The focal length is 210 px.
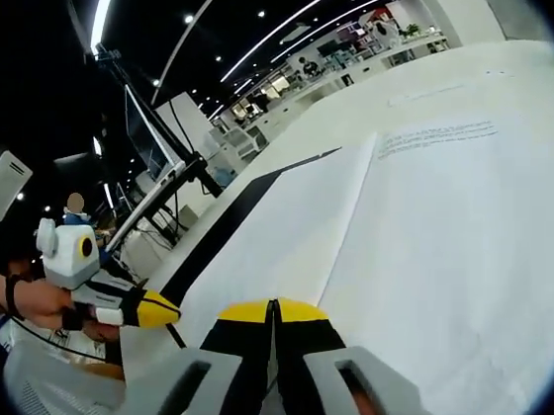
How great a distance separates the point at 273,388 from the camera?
7.9cm

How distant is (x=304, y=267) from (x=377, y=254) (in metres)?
0.06

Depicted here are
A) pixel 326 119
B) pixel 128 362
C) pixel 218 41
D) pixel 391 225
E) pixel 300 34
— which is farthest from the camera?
pixel 300 34

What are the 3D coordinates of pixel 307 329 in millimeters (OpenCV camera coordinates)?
(13, 51, 76)

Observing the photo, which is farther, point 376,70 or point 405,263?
point 376,70

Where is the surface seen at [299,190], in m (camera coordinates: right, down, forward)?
(0.028, -0.022, 0.262)

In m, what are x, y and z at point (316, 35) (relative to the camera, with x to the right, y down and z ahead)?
(1.166, -4.919, 4.385)

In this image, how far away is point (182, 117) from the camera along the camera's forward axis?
3.98 meters

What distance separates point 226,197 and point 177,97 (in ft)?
16.00

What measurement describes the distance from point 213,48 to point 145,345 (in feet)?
16.29

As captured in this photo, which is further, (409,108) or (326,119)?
(326,119)

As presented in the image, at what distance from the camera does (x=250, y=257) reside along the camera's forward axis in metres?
0.21

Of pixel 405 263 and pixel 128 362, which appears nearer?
pixel 405 263

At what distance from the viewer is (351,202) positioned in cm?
16.9

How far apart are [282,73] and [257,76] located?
0.68m

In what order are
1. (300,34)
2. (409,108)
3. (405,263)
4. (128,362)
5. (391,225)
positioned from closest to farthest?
1. (405,263)
2. (391,225)
3. (128,362)
4. (409,108)
5. (300,34)

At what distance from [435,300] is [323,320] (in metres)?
0.05

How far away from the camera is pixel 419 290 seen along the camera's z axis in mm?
76

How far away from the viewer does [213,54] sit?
3.60 metres

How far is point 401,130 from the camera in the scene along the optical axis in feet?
0.66

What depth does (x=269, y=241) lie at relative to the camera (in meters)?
0.21

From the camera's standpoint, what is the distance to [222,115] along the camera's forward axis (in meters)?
5.03

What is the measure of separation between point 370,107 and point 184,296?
0.47 m
